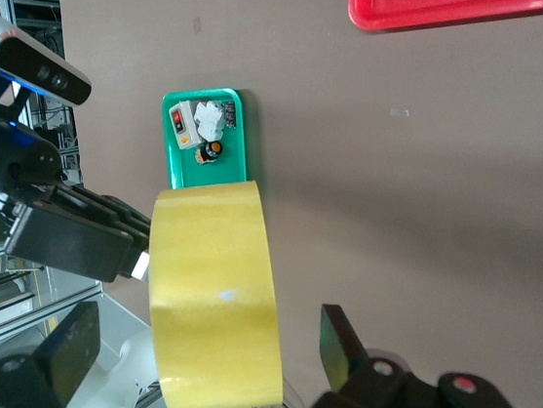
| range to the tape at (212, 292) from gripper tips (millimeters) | 11 |
